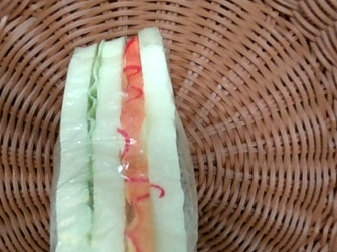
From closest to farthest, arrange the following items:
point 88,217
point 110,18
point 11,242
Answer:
1. point 88,217
2. point 110,18
3. point 11,242

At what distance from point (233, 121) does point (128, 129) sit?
7.9cm

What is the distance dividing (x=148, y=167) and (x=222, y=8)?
0.347 feet

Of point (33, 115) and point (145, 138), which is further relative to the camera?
point (33, 115)

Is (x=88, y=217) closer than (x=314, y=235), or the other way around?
(x=88, y=217)

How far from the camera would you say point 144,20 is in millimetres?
209

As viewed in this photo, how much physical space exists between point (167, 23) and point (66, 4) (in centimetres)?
5.5

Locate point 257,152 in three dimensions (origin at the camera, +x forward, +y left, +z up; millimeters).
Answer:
(219, -50, -15)

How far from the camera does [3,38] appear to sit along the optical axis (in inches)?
8.55

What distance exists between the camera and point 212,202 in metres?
0.226

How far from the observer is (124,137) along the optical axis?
156mm

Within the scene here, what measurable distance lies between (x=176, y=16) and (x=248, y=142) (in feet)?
0.259

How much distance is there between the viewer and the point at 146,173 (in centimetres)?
14.8

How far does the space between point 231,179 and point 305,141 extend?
47 mm

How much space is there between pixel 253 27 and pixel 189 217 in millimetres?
113

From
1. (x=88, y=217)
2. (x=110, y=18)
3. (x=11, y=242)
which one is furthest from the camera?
(x=11, y=242)

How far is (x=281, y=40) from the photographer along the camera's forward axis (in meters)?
0.210

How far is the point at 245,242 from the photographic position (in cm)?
22.9

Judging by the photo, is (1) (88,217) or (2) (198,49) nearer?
(1) (88,217)

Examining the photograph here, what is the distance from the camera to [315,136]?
218 millimetres

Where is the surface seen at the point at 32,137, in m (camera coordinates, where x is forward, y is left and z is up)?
(0.223, 0.078, -0.007)

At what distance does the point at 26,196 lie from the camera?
0.227m

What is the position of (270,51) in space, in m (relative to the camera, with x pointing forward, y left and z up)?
(0.210, -0.055, 0.040)
